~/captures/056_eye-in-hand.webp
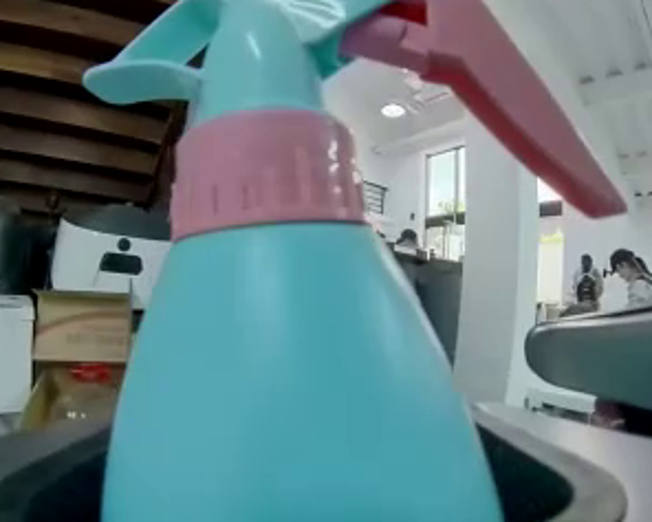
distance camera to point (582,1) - 1.4 meters
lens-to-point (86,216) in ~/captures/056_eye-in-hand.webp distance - 1.1 meters
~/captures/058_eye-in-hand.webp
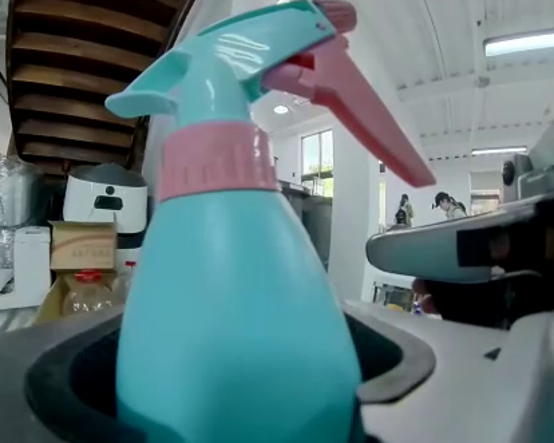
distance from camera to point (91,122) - 1.3 meters
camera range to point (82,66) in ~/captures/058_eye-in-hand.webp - 0.8 meters
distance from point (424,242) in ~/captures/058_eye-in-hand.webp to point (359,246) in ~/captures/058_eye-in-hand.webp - 1.1 meters
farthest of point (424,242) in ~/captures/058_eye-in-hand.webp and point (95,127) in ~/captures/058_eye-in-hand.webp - point (95,127) in ~/captures/058_eye-in-hand.webp
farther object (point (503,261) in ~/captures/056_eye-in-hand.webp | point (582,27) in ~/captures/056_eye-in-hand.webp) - point (582,27) in ~/captures/056_eye-in-hand.webp
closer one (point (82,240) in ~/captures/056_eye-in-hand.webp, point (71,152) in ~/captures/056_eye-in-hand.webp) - point (82,240) in ~/captures/056_eye-in-hand.webp
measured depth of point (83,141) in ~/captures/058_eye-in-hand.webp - 1.3 meters
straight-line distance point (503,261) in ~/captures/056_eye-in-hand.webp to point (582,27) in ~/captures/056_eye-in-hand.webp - 1.9 meters
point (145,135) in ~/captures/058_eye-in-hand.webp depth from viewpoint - 1.9 meters
